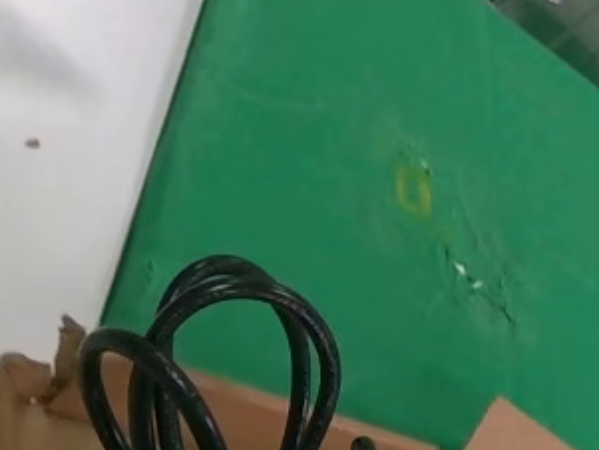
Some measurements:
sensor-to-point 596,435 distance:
529 mm
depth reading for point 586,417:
533 mm
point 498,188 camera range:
608 mm
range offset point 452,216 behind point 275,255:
123 mm
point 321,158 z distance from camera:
494 mm
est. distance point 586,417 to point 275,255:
265 mm
